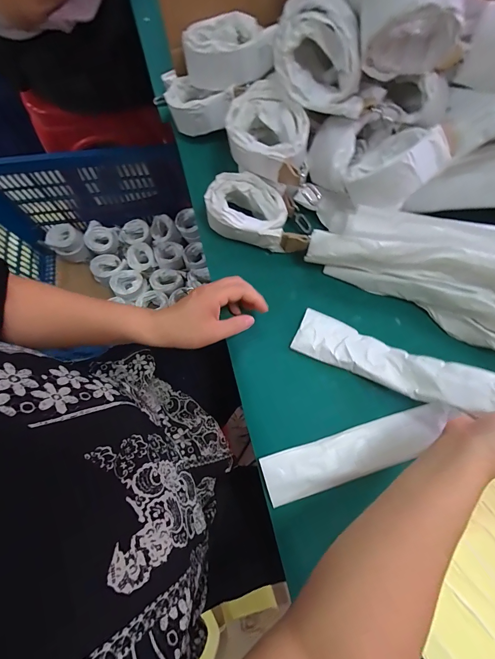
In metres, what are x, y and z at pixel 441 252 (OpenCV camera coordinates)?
(0.215, -0.085, 0.355)

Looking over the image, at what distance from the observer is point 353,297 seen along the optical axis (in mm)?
437

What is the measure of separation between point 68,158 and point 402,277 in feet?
2.985

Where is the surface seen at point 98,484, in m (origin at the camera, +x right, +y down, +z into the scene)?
(-0.133, 0.139, 0.291)

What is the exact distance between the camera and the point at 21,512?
0.267 metres

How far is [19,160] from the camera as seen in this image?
855mm

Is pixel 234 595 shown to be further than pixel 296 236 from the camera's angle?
Yes

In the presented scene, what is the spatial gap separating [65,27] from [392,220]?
70.5 centimetres

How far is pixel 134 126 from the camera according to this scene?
855 mm

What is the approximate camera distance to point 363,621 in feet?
0.754

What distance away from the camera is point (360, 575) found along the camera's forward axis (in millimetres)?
250

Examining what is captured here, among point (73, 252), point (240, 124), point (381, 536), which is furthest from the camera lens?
point (73, 252)

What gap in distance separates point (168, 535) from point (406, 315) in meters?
0.376

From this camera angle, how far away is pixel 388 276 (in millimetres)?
399

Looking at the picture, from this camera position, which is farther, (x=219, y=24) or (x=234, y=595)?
(x=234, y=595)

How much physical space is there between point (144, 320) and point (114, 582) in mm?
229

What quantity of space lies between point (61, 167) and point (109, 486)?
924 mm

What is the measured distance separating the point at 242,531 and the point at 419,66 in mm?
667

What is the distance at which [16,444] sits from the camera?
0.887ft

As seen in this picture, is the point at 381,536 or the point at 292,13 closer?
the point at 381,536

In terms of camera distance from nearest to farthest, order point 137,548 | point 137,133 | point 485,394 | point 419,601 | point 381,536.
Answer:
point 137,548 < point 419,601 < point 381,536 < point 485,394 < point 137,133

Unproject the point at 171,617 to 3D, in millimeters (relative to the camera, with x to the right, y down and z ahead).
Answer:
(-49, 187, 212)

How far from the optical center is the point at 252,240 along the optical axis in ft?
1.403
